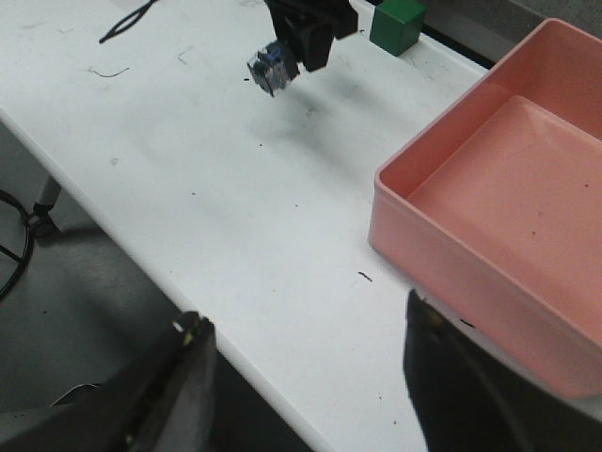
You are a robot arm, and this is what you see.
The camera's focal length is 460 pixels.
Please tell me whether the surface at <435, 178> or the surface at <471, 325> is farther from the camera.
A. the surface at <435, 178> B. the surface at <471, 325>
A
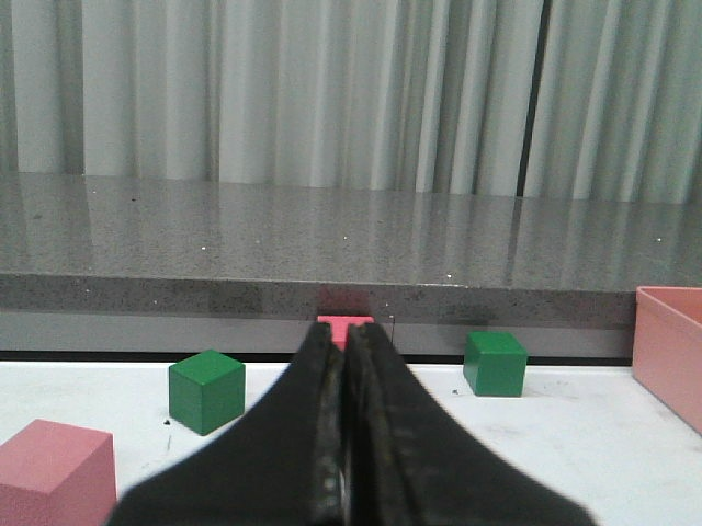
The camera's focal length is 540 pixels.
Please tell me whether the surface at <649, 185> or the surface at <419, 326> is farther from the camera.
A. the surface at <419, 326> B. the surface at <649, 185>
B
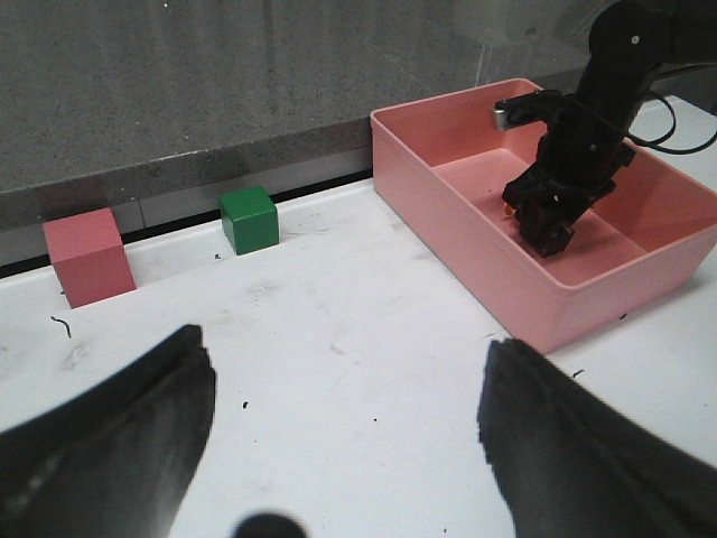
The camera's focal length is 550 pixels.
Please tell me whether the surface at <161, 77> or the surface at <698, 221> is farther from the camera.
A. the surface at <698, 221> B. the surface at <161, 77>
B
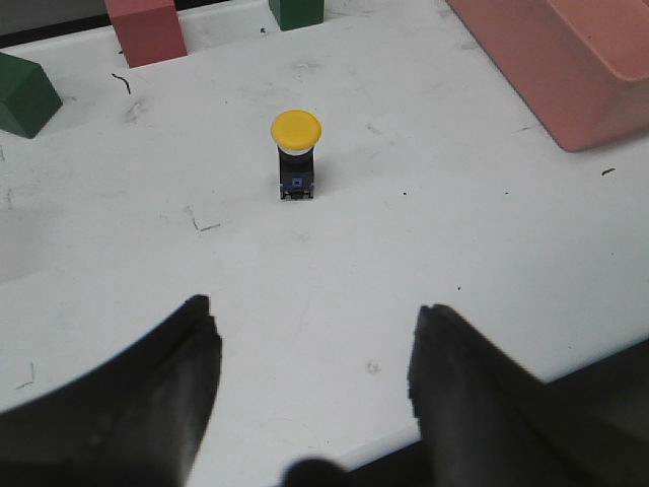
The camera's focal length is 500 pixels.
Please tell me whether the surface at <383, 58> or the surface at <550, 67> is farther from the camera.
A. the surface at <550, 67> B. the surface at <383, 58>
B
